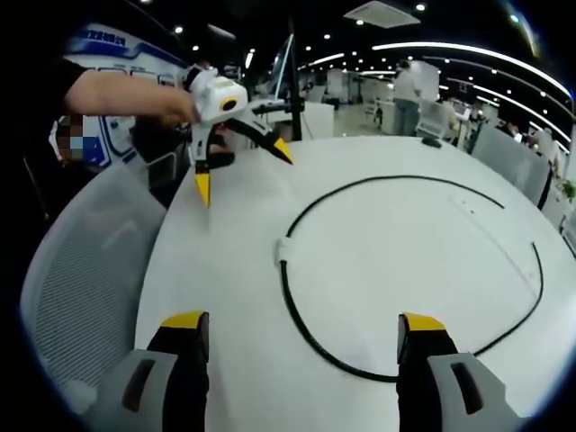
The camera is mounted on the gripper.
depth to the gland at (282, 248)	23.7 cm
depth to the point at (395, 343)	13.6 cm
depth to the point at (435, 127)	209.8 cm
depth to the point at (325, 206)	31.0 cm
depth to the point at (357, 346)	14.1 cm
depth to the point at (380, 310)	16.6 cm
